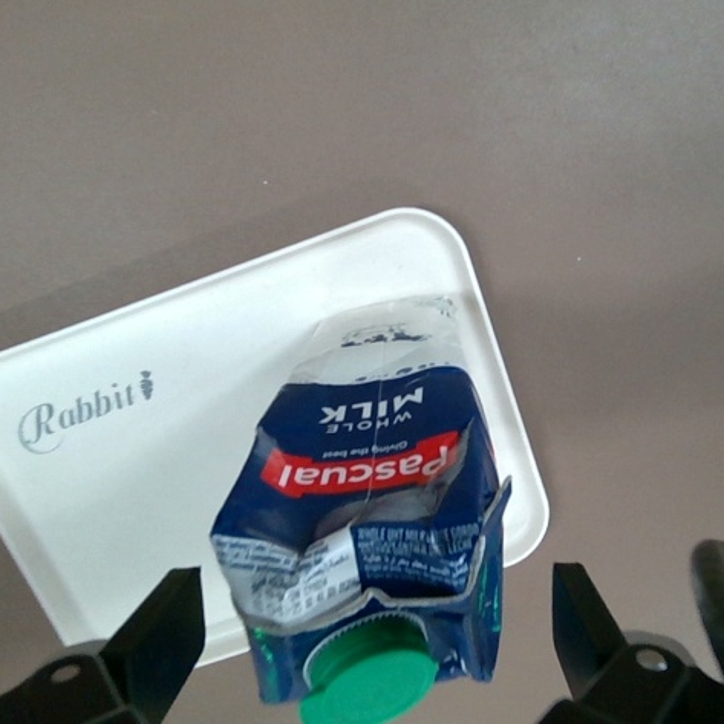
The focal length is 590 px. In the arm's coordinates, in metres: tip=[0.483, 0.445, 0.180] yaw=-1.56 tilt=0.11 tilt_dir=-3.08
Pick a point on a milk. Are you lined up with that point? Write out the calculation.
Milk: at (369, 557)
Going straight down, the gripper lands at: (378, 574)
Offset right in the picture ~ 0.000 m
Offset up in the picture ~ 0.021 m
Picture right, in the arm's axes = (cos(yaw), sin(yaw)) = (cos(-1.56), sin(-1.56)) = (0.011, -1.000)
Picture up, in the arm's axes = (-sin(yaw), cos(yaw)) = (1.000, 0.011)
Move = offset right * picture right + offset up * picture up = 0.000 * (0.011, -1.000) + 0.021 * (1.000, 0.011) = (0.021, 0.000) m
Goal = tip + move = (0.483, 0.445) + (0.021, 0.000) = (0.504, 0.445) m
Distance to move = sqrt(0.021**2 + 0.000**2) = 0.021 m
Lined up (within 0.02 m)? 0.021 >= 0.02, so no
